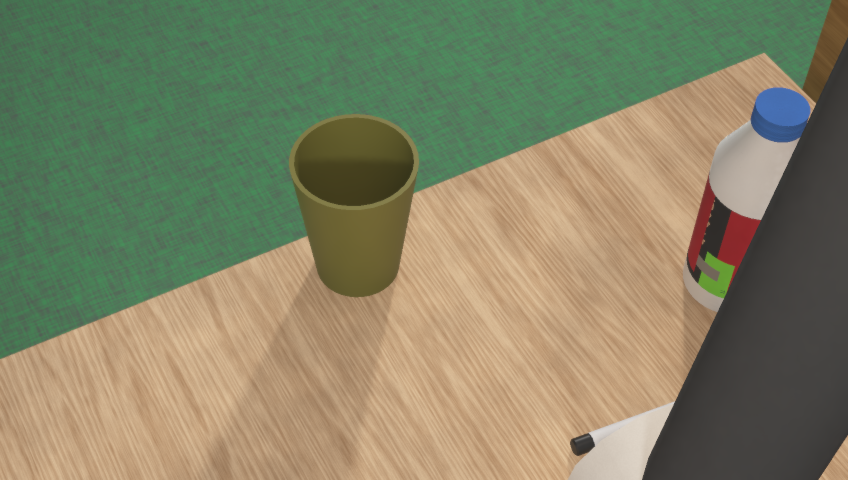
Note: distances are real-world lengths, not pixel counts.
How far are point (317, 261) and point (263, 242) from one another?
1124 millimetres

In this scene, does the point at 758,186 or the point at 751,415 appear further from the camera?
the point at 758,186

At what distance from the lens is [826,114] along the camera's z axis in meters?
0.43

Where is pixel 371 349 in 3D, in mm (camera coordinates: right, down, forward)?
(-32, 67, 811)

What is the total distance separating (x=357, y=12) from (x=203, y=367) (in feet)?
5.00

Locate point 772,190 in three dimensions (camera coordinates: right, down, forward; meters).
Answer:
(0.196, -0.028, 0.745)

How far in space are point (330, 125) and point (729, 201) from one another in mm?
239

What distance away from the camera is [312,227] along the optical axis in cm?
78.7

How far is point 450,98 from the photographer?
2127 millimetres

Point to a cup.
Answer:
(355, 177)

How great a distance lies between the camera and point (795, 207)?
45.2cm

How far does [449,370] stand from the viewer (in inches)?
31.59

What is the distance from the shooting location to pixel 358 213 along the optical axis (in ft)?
2.48

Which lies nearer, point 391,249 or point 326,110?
point 391,249

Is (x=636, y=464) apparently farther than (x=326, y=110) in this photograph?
No

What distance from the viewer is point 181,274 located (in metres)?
1.90

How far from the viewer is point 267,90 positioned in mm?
2132

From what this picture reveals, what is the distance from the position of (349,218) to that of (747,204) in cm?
22.7
